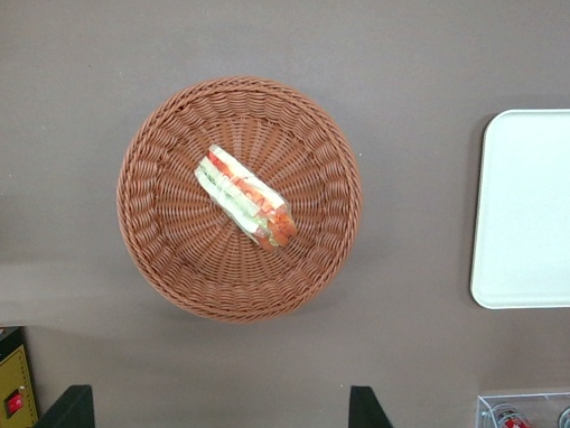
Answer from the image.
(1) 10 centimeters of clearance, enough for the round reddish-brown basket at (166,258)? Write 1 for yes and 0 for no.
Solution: 0
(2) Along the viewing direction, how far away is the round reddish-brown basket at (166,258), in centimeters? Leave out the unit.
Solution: 56.5
